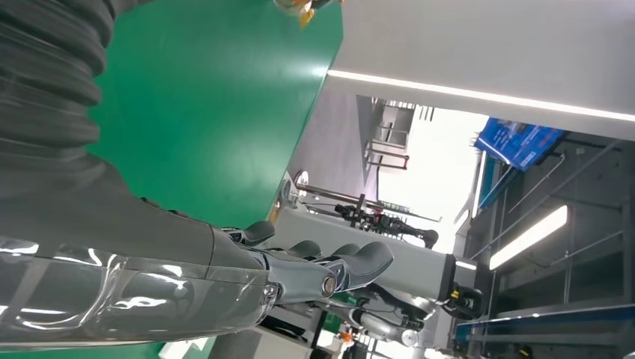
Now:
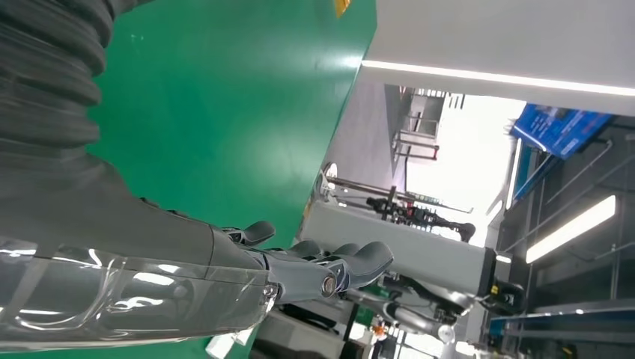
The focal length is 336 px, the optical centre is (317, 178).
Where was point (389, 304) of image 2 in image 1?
[354, 310]
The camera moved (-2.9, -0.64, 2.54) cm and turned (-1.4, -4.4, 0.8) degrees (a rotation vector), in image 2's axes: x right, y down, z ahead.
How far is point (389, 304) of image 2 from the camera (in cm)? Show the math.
In image 1: (354, 310)
Lens distortion: small
Without the rotation = (354, 310) rotated by (1.4, 4.4, -0.8) degrees = (382, 301)
Parallax in x = 382 − 389 = -7 px, too small to triangulate
Depth ≈ 192.3 cm
